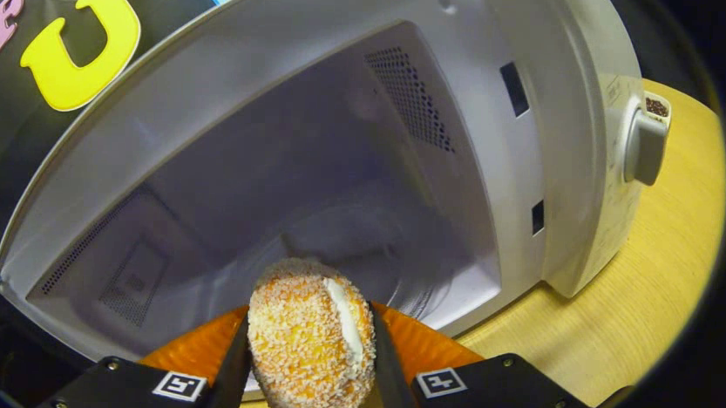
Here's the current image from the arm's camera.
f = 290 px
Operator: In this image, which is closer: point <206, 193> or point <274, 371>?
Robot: point <274, 371>
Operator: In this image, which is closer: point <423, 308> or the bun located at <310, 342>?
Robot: bun located at <310, 342>
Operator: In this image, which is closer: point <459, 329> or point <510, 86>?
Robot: point <510, 86>
